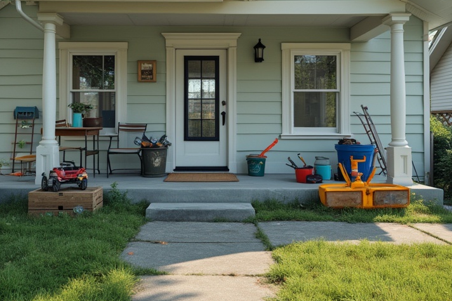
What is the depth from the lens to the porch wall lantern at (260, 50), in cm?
780.5
